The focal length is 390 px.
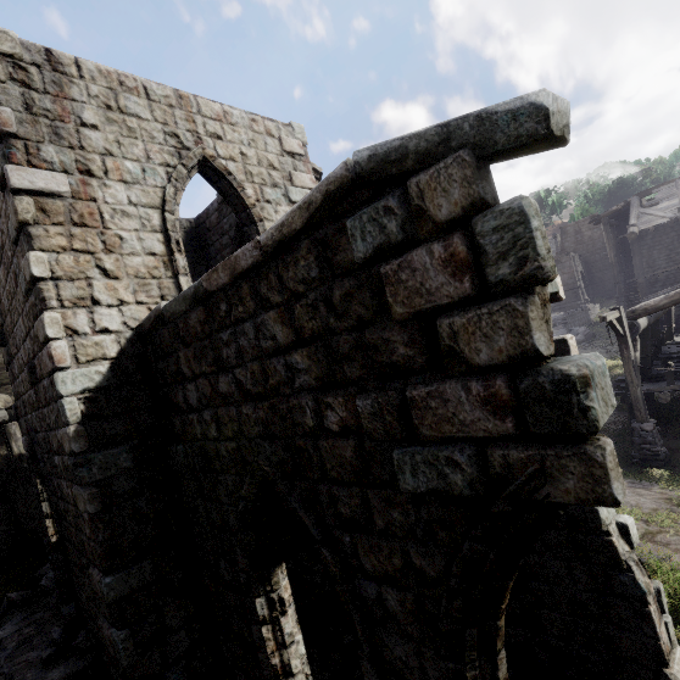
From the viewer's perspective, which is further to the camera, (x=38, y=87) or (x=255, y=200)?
(x=255, y=200)

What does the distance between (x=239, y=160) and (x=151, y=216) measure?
2516mm

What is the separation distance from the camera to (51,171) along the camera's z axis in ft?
19.4

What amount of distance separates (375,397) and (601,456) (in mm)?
1410

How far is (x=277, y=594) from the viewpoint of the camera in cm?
475

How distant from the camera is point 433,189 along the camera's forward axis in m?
2.32

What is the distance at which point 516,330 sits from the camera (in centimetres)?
210

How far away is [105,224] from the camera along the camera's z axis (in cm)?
627

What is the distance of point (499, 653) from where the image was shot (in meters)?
2.68

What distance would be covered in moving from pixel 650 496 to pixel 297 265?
11.2 m

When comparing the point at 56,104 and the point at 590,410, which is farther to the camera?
the point at 56,104

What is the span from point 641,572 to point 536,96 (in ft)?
18.9

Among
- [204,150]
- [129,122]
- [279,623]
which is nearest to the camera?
[279,623]

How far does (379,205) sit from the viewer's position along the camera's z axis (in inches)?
104

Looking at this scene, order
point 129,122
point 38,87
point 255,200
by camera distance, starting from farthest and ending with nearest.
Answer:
point 255,200 > point 129,122 > point 38,87

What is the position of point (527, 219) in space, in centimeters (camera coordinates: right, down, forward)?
(97, -62, 200)

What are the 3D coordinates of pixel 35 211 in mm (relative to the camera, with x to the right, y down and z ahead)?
(-4297, -1813, 5663)

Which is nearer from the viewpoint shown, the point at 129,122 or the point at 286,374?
the point at 286,374

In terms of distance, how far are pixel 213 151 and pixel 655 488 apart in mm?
13216

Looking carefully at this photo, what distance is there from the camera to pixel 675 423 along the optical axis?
1347 cm

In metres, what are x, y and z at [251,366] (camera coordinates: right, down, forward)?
(-0.92, 0.28, 4.09)

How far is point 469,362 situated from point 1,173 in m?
7.14

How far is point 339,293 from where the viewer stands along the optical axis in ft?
10.0
